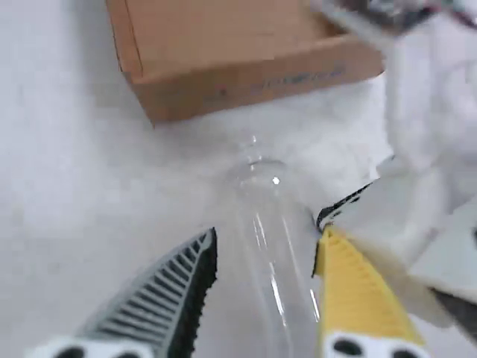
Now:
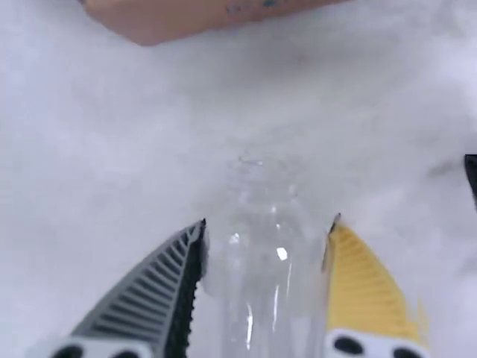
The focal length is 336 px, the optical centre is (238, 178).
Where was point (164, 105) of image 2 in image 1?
[153, 159]
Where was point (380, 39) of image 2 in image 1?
[293, 119]
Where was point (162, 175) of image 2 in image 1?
[148, 206]
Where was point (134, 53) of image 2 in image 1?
[135, 127]
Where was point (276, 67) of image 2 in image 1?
[228, 135]
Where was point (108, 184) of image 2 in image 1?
[107, 213]
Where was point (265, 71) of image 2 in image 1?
[222, 138]
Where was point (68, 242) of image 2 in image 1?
[69, 260]
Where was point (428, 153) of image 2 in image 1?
[335, 187]
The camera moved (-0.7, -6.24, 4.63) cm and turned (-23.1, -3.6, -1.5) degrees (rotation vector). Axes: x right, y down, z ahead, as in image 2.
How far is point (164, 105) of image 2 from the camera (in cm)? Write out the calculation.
In image 1: (153, 159)
Lens distortion: small
Without the rotation = (153, 159) rotated by (23.1, 3.6, 1.5) degrees = (170, 11)
Disparity in y = 11 − 105 = -94 px
Pixels from centre = 11 − 178 = -167 px
Depth = (focal length × move down − pixels from centre × move ahead) / disparity = (336 × (-6.24) − (-167) × 4.63) / (-94) = (-2096.64 − (-773.21)) / (-94) = -1323.43 / (-94) = 14.1 cm
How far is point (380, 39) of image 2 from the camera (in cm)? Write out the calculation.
In image 1: (293, 119)
Lens distortion: small
Without the rotation = (293, 119) rotated by (23.1, 3.6, 1.5) degrees = (331, -41)
Disparity in y = -41 − 39 = -80 px
Pixels from centre = -41 − 178 = -219 px
Depth = (focal length × move down − pixels from centre × move ahead) / disparity = (336 × (-6.24) − (-219) × 4.63) / (-80) = (-2096.64 − (-1013.97)) / (-80) = -1082.67 / (-80) = 13.5 cm
